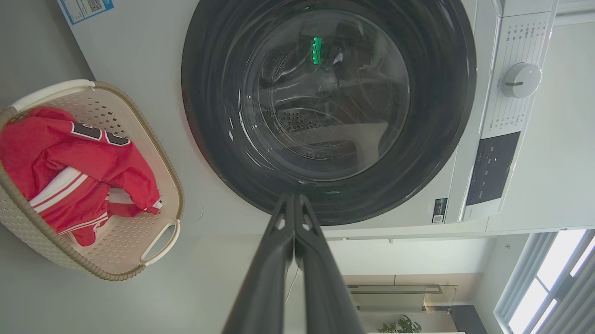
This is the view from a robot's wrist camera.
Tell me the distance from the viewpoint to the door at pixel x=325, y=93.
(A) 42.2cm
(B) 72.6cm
A
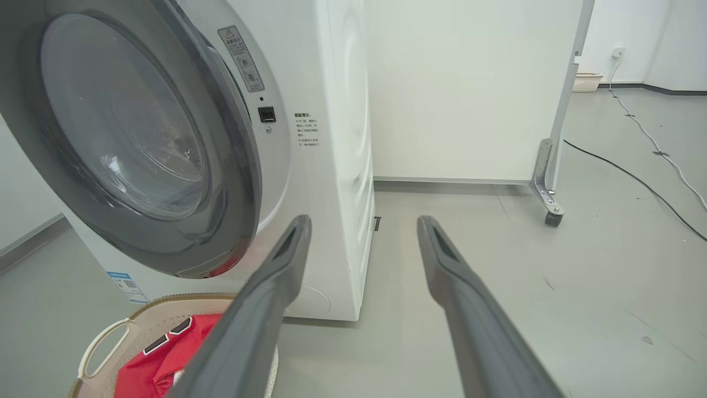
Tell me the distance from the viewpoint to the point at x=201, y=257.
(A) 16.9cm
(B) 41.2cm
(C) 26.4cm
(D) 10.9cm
B
